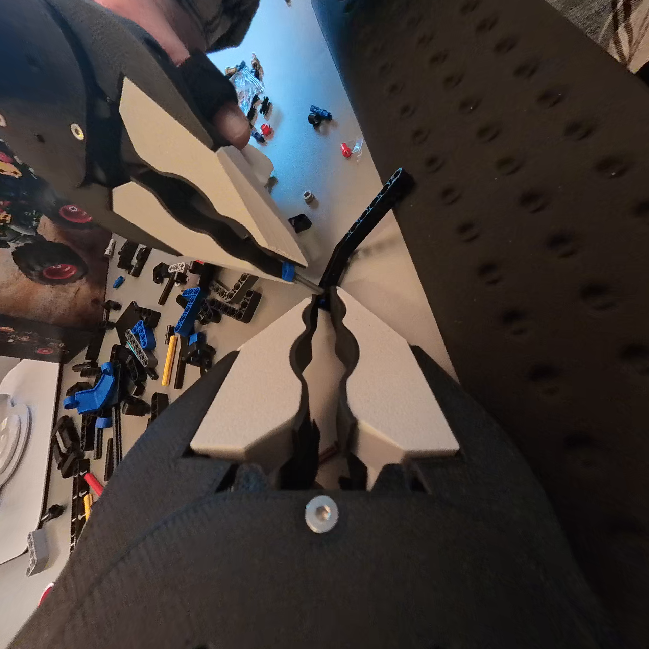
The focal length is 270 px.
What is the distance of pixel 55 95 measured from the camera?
4.39 inches

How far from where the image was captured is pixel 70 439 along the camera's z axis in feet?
0.802

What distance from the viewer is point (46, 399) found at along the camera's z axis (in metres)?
0.295

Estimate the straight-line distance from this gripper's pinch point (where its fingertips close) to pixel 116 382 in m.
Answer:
0.202

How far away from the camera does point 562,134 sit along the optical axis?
0.108m

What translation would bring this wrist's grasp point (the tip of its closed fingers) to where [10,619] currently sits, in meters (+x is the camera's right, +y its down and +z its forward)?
(-0.259, 0.258, 0.072)

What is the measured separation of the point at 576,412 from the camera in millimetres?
85

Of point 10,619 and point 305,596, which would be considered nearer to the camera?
point 305,596

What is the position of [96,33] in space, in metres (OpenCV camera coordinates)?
(-0.082, -0.105, 0.098)

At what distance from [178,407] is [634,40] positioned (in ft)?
0.837

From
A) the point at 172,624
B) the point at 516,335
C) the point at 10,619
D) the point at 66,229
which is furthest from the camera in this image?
the point at 66,229

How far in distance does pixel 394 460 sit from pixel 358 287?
0.351ft

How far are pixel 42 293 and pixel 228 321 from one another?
0.666 ft

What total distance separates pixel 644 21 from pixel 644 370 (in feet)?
0.580

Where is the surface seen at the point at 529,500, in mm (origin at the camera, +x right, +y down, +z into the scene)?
(41, 35, 55)

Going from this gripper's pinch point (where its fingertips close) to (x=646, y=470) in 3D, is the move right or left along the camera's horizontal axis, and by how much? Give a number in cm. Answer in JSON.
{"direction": "right", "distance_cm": 8.8}

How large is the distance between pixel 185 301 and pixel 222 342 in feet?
0.204

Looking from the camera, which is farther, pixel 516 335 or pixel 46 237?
pixel 46 237

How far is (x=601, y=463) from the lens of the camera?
7.9 centimetres

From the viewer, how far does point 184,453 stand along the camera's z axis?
0.207 ft

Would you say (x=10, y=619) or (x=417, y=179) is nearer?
(x=417, y=179)

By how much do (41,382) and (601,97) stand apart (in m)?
0.504

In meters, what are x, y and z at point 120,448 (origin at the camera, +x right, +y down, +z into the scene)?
(-0.161, 0.098, 0.215)

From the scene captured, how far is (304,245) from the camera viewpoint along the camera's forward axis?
0.609 feet

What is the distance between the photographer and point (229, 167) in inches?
4.65

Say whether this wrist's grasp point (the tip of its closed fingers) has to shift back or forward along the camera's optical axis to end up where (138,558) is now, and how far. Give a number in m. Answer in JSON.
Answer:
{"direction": "back", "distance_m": 0.108}

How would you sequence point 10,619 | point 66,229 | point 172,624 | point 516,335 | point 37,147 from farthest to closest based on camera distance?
point 66,229 > point 10,619 > point 37,147 > point 516,335 > point 172,624
